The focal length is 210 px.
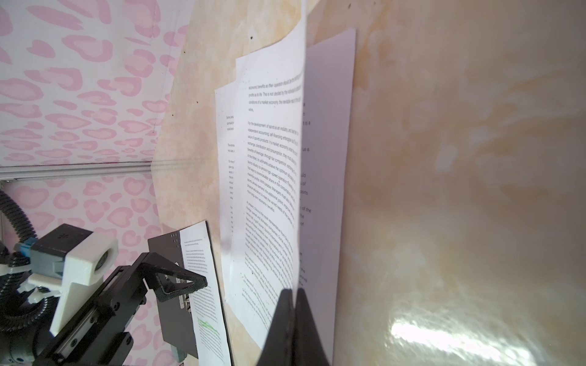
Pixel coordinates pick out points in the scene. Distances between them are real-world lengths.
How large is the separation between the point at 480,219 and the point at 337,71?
4.12 inches

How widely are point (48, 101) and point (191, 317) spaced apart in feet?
1.82

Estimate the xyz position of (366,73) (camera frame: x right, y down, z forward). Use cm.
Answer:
(4.2, -5.8, 11.6)

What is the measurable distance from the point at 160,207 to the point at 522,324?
85.2cm

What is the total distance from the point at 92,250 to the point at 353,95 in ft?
0.80

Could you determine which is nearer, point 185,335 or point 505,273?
point 505,273

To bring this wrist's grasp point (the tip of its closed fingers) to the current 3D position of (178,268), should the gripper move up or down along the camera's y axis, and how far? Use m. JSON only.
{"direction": "down", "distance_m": 0.054}

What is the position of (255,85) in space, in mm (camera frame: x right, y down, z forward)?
(-35, -89, 199)

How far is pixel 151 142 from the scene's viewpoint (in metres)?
0.70

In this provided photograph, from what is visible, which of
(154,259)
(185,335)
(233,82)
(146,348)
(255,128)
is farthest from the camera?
(146,348)

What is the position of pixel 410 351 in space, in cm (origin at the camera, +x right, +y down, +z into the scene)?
(6.7, 8.9, 11.5)

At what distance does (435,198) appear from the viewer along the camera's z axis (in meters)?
0.10

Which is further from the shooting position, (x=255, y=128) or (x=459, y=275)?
(x=255, y=128)

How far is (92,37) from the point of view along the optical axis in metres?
0.34

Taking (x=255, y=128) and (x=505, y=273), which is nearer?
(x=505, y=273)

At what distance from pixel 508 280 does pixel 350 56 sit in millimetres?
125

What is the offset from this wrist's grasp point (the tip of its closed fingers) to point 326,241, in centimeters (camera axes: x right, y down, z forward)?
(2.7, -1.0, 5.8)

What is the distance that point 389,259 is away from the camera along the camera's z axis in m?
0.12

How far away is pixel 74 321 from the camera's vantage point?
192 mm

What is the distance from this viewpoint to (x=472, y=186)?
0.285 feet

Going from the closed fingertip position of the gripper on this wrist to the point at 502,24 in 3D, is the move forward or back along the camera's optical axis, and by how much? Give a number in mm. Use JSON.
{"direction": "back", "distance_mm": 19}

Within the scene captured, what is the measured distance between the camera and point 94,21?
1.047ft

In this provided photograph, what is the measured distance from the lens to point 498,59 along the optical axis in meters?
0.08

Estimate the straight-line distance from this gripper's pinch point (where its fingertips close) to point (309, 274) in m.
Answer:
0.08

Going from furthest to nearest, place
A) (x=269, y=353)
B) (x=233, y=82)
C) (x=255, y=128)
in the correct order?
1. (x=233, y=82)
2. (x=255, y=128)
3. (x=269, y=353)

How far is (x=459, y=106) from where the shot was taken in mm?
87

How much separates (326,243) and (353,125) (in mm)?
81
